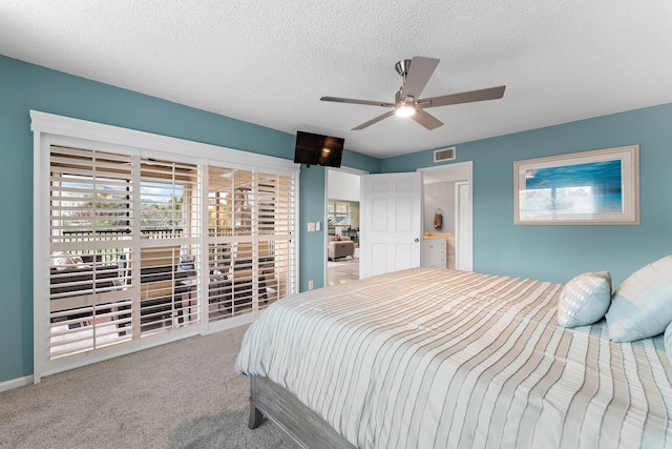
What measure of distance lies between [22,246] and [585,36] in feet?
13.4

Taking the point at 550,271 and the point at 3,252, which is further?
the point at 550,271

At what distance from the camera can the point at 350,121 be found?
329 centimetres

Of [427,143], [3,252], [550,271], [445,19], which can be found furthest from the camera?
[427,143]

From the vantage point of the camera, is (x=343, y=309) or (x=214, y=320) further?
(x=214, y=320)

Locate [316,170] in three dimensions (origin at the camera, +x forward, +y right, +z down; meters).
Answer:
(4.04, -0.28, -0.76)

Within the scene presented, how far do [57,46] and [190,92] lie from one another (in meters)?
0.87

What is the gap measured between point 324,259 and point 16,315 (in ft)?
9.89

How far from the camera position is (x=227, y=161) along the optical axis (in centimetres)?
314

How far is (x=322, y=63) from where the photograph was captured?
210 cm

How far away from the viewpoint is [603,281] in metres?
1.33

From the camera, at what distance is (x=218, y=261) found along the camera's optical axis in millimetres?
3045

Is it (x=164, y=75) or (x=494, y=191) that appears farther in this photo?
(x=494, y=191)

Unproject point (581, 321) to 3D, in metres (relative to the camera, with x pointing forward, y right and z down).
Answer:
(1.30, 1.13, 0.44)

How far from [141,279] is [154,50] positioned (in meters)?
1.90

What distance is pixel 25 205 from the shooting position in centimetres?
209

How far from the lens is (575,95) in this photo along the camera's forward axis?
2.59 m

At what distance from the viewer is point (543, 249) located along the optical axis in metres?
3.51

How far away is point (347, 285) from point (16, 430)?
211cm

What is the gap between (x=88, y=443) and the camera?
1542 millimetres

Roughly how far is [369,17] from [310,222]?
2.68 metres

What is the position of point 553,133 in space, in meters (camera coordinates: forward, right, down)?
(3.41, 2.62, -1.10)

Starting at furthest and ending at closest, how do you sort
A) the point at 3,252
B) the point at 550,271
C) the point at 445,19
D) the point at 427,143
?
the point at 427,143 > the point at 550,271 > the point at 3,252 > the point at 445,19
